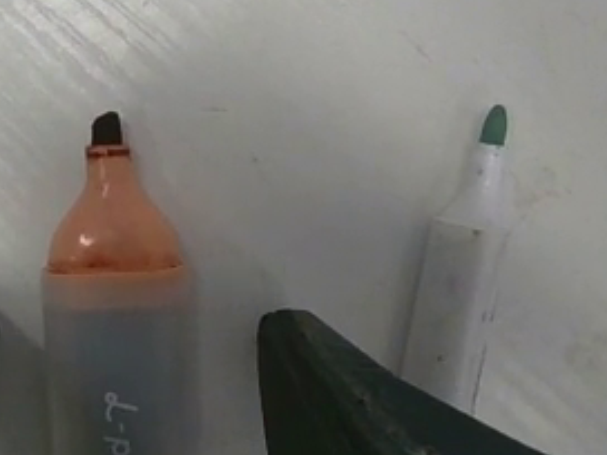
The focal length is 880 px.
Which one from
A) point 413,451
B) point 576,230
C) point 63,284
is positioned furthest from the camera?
point 576,230

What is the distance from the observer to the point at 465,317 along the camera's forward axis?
151 mm

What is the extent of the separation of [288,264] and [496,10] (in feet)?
0.180

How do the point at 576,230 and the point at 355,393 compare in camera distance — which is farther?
the point at 576,230

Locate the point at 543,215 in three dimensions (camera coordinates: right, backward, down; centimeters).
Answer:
(4.0, -15.9, -0.2)

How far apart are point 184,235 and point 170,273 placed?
12 millimetres

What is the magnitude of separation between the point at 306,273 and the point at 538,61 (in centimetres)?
5.3

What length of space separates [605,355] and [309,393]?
72 millimetres

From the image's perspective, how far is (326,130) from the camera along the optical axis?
0.497 ft

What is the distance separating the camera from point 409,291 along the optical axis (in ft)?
0.516

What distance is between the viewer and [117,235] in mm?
136

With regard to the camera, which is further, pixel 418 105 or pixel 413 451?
pixel 418 105

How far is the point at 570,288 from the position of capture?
0.162 meters

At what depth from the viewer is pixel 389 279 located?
157 mm

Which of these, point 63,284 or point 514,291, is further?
point 514,291

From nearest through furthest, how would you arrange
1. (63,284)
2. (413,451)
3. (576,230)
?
(413,451) < (63,284) < (576,230)

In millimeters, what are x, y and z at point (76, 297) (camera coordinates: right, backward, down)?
(-36, -136, 11)

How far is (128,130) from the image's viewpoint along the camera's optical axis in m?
0.146

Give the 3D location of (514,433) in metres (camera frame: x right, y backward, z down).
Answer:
(0.036, -0.163, 0.036)

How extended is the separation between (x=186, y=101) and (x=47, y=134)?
0.079 ft

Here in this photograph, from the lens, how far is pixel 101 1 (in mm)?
143

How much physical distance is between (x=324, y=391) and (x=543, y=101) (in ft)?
0.246

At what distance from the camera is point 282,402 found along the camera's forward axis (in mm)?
134
